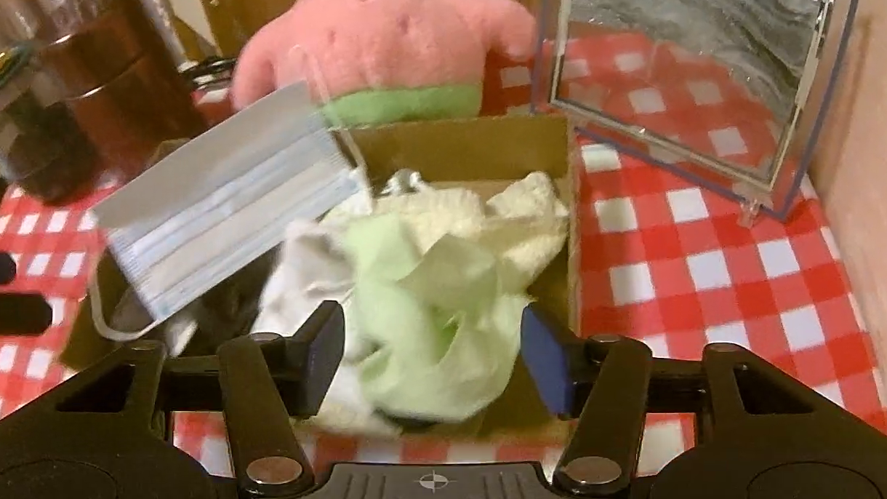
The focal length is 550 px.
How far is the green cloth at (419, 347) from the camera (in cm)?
26.4
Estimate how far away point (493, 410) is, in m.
0.29
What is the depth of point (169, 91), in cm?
43.9
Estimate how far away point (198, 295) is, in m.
0.33
